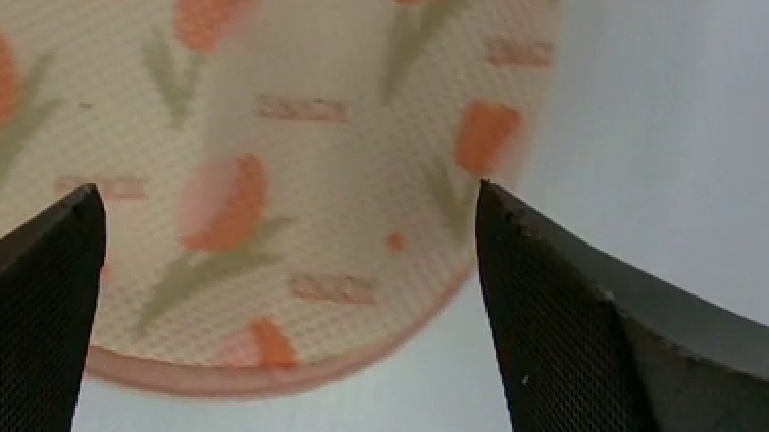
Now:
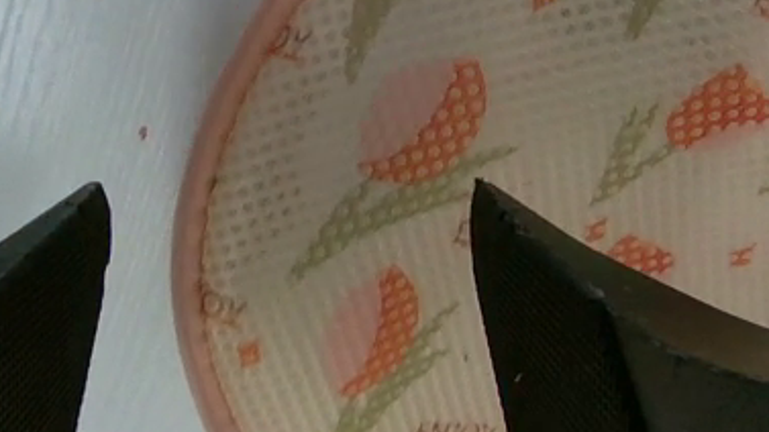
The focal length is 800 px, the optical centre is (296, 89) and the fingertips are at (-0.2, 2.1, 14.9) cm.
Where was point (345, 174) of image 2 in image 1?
out of view
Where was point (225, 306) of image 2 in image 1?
out of view
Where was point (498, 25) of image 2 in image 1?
out of view
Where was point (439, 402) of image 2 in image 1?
[74, 156]
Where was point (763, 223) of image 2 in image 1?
out of view
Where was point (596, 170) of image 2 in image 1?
out of view
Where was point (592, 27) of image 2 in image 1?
out of view
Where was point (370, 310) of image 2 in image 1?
out of view
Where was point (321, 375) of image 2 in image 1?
out of view
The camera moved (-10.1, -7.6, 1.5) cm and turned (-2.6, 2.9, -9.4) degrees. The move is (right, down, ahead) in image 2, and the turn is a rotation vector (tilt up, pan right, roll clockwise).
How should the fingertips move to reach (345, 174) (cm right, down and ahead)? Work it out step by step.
Match in image 1: out of view, so can't triangulate
Depth by eye ~ 16.4 cm
Right of the camera = (x - centre x) * depth / focal length = (345 - 296) * 16.4 / 800 = 1.0 cm
Down from the camera = (y - centre y) * depth / focal length = (174 - 89) * 16.4 / 800 = 1.7 cm
From the fingertips = (right, down, depth) - fingertips = (1.0, 1.7, 16.4) - (-0.2, 2.1, 14.9) = (1.2, -0.4, 1.5) cm
Between the fingers? maybe
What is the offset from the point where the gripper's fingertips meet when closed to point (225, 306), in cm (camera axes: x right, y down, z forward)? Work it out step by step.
Match in image 1: out of view, so can't triangulate
Depth by eye ~ 17.1 cm
Right of the camera = (x - centre x) * depth / focal length = (225 - 296) * 17.1 / 800 = -1.5 cm
Down from the camera = (y - centre y) * depth / focal length = (306 - 89) * 17.1 / 800 = 4.6 cm
From the fingertips = (right, down, depth) - fingertips = (-1.5, 4.6, 17.1) - (-0.2, 2.1, 14.9) = (-1.3, 2.5, 2.2) cm
Between the fingers? no
